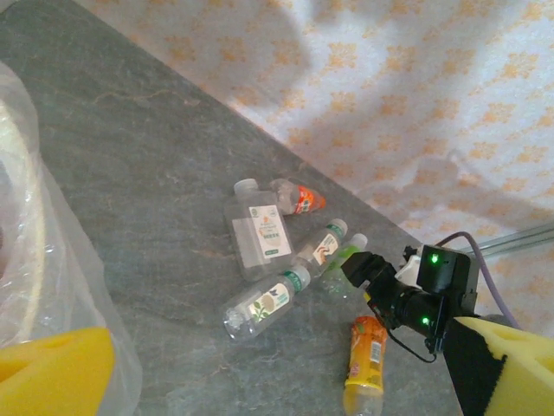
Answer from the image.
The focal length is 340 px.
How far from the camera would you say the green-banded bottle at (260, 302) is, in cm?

47.7 cm

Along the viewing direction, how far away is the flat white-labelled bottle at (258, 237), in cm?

52.7 cm

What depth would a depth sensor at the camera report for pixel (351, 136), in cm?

70.9 cm

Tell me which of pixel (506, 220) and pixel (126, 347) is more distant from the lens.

Pixel (506, 220)

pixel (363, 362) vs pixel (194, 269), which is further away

Pixel (363, 362)

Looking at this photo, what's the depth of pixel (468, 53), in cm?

53.9 cm

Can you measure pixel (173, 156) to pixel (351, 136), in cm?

36.8 cm

